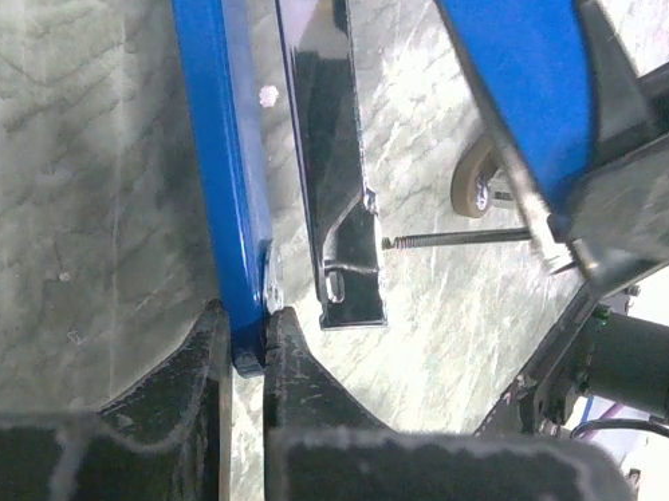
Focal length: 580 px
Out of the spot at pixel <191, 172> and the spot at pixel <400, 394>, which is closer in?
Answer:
The spot at pixel <191, 172>
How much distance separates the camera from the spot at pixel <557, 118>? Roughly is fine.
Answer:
Around 11 centimeters
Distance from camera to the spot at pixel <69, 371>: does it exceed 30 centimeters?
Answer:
Nope
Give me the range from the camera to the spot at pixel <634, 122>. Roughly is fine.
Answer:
Around 11 centimeters
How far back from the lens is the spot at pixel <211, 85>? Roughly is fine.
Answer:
Around 12 centimeters
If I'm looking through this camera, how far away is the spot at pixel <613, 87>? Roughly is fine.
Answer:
Around 11 centimeters
